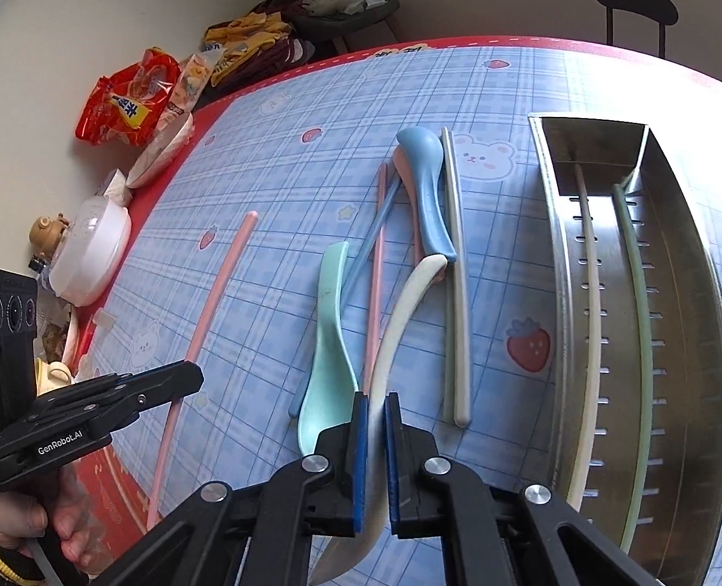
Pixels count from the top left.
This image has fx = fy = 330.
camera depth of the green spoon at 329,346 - 192 millimetres.
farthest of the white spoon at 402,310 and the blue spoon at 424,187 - The blue spoon.
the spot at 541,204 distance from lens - 188 millimetres.
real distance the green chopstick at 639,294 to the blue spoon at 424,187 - 152 millimetres.
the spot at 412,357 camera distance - 181 millimetres.
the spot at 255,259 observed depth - 276 millimetres.
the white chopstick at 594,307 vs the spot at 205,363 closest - The white chopstick at 594,307.
